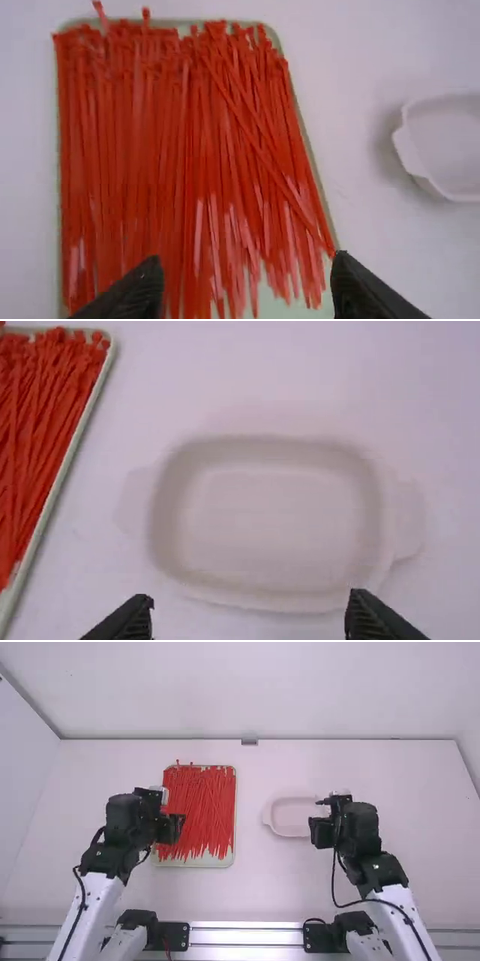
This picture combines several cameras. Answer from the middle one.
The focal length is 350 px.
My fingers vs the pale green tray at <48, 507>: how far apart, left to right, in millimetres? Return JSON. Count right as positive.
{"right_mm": -192}
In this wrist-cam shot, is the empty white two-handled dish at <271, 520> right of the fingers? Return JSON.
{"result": true}
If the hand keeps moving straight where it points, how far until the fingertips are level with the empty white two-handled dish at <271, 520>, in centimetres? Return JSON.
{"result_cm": 19.2}
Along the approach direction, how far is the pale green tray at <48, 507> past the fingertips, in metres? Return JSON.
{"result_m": 0.217}
